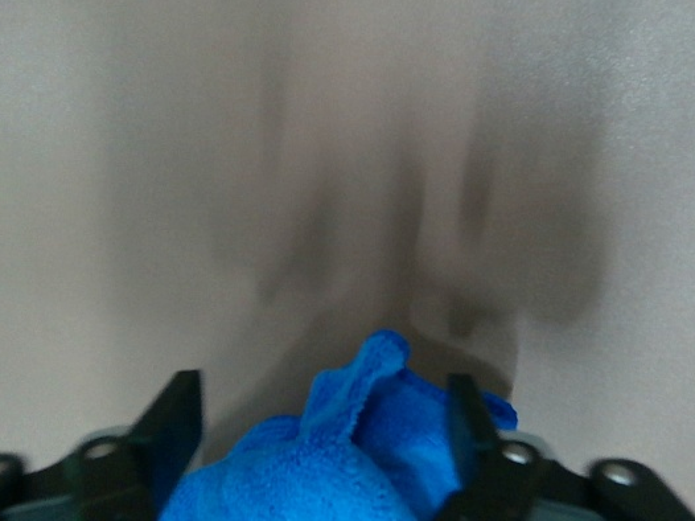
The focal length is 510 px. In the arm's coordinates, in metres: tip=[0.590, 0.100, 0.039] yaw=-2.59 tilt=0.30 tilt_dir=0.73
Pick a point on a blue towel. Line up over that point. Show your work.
Blue towel: at (299, 474)
Going straight down, the gripper lands at: (329, 391)
Offset right in the picture ≈ 0.003 m
Offset up in the picture ≈ -0.007 m
Picture right, in the arm's axes = (cos(yaw), sin(yaw)) = (cos(-2.59), sin(-2.59)) = (-0.852, -0.524)
Picture up, in the arm's axes = (-sin(yaw), cos(yaw)) = (0.524, -0.852)
Move = offset right × picture right + offset up × picture up = 0.003 × (-0.852, -0.524) + (-0.007) × (0.524, -0.852) = (-0.006, 0.004) m
New position = tip + move = (0.590, 0.100) + (-0.006, 0.004) = (0.584, 0.104) m
Length of the move = √((-0.006)² + 0.004²) = 0.007 m
Lined up to begin with (within 0.02 m)? 0.007 < 0.02, so yes
